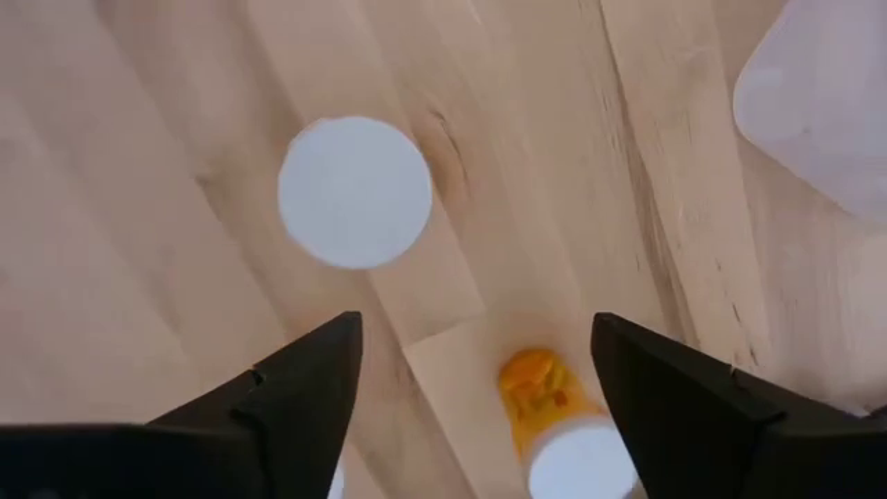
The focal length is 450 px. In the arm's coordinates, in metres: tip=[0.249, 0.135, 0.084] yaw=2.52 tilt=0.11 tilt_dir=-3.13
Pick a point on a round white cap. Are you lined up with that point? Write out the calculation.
Round white cap: pixel (580, 466)
Spot straight below the gripper: (442, 226)
Gap right in the image ≈ 0.048 m
Gap up in the image ≈ -0.080 m
Image right, in the arm's axes = (cos(yaw), sin(yaw)) = (cos(2.52), sin(2.52)) = (-0.813, 0.582)
Image up, in the arm's axes = (-sin(yaw), cos(yaw)) = (-0.582, -0.813)
Move = gap right × image right + gap up × image up = 0.048 × (-0.813, 0.582) + (-0.080) × (-0.582, -0.813) = (0.008, 0.093) m
Goal = tip + move = (0.249, 0.135) + (0.008, 0.093) = (0.257, 0.228) m
Length of the move = √(0.008² + 0.093²) = 0.093 m
Lined up (within 0.02 m)? 0.093 ≥ 0.02, so no
